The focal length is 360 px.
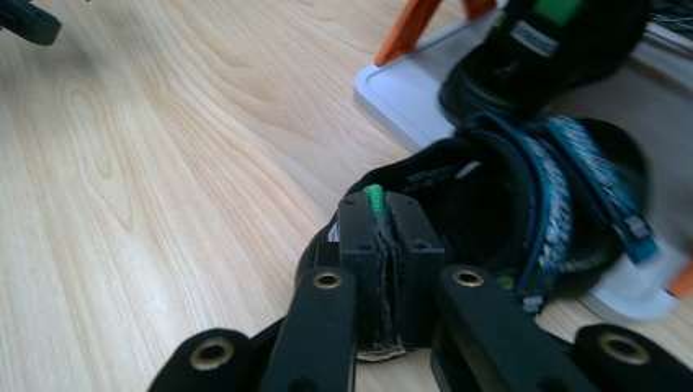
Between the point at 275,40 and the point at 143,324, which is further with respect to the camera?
the point at 275,40

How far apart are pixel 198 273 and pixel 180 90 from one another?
0.530 ft

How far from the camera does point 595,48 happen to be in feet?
0.656

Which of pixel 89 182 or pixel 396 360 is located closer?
pixel 396 360

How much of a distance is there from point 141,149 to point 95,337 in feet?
0.419

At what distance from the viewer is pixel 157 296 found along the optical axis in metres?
0.194

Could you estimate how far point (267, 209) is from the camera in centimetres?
22.4

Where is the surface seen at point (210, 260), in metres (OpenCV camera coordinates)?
(-0.079, 0.038, 0.205)

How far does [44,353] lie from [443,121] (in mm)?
269

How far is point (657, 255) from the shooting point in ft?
0.640

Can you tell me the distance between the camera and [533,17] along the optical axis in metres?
0.194

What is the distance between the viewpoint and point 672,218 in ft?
0.685

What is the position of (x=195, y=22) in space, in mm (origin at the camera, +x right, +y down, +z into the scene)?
(-144, -167, 339)

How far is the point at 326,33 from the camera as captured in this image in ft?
1.073

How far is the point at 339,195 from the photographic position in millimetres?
230

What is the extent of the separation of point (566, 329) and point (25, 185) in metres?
0.341

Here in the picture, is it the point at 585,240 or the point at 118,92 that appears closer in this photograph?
the point at 585,240

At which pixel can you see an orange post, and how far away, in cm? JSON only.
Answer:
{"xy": [409, 28], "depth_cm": 27.1}

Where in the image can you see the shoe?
(507,203)
